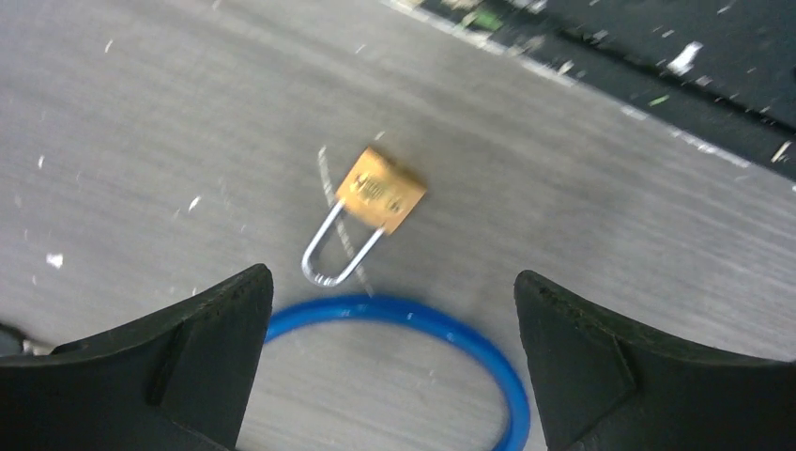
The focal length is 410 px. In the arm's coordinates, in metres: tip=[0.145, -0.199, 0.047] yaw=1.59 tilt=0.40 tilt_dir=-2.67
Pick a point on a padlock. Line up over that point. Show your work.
Padlock: at (382, 190)
Where the gripper would land: (408, 226)
Gap right in the image ≈ -0.009 m
Gap up in the image ≈ 0.022 m
Image right, in the arm's axes = (cos(yaw), sin(yaw)) = (cos(1.59), sin(1.59)) = (-0.019, 1.000)
Image up, in the arm's axes = (-sin(yaw), cos(yaw)) = (-1.000, -0.019)
Move = gap right × image right + gap up × image up = -0.009 × (-0.019, 1.000) + 0.022 × (-1.000, -0.019) = (-0.022, -0.009) m
New position = tip + move = (0.145, -0.199) + (-0.022, -0.009) = (0.123, -0.208) m
Distance to move = √((-0.022)² + (-0.009)²) = 0.024 m
Lined up to begin with (within 0.02 m)? 0.024 ≥ 0.02, so no
